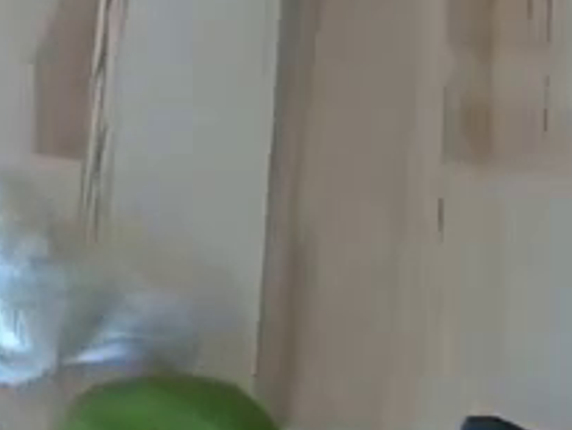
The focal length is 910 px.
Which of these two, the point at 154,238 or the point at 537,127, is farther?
the point at 537,127

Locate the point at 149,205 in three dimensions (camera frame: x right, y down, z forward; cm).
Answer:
(-3.2, -0.2, 20.6)

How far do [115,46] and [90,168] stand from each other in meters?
0.030

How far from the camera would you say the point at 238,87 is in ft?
0.719

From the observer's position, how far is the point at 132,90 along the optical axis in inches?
8.30

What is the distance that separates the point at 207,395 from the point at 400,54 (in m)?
0.108

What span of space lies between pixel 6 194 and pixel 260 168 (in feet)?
0.238

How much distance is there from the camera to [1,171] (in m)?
0.197

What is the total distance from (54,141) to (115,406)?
0.069 m

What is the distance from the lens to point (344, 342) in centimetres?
21.2

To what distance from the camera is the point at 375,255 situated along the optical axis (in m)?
0.220

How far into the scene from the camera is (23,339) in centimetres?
15.8

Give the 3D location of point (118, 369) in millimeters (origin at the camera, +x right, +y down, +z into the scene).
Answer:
(-37, 34, 194)

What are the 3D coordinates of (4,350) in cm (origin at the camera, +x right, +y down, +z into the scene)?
(-5.1, 2.4, 15.8)

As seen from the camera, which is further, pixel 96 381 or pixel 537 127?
pixel 537 127

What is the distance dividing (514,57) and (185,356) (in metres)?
0.115

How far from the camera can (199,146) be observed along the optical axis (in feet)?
0.698

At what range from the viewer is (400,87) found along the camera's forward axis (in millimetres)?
232

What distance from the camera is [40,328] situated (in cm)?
15.9

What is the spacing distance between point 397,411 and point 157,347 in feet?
0.192
